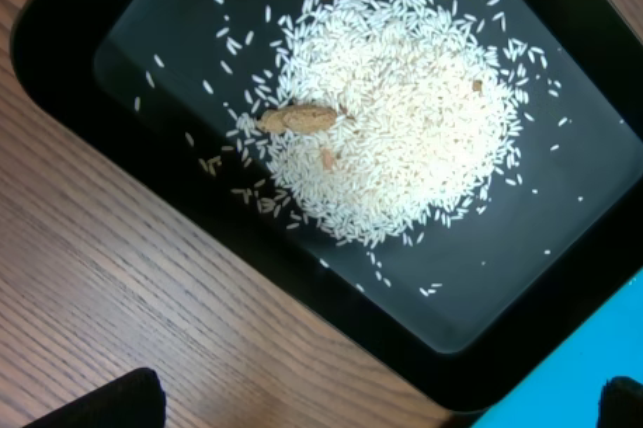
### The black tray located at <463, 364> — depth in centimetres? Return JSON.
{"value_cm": 27.0}

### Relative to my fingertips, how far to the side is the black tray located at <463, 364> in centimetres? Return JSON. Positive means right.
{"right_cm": 4.8}

